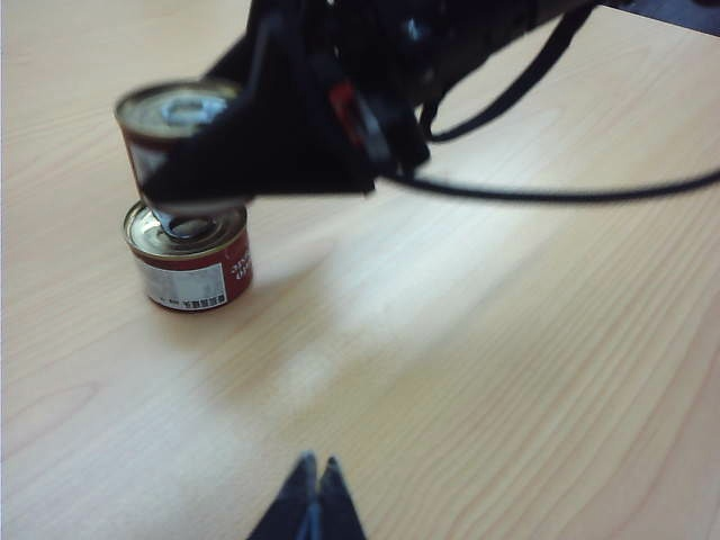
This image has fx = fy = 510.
> gripper pushed 9.7 centimetres where it points... still short of the gold lid located at (146, 236)? Yes or no?
yes
> Looking at the image, is the gold lid located at (146, 236) situated on the gripper's left or right?
left
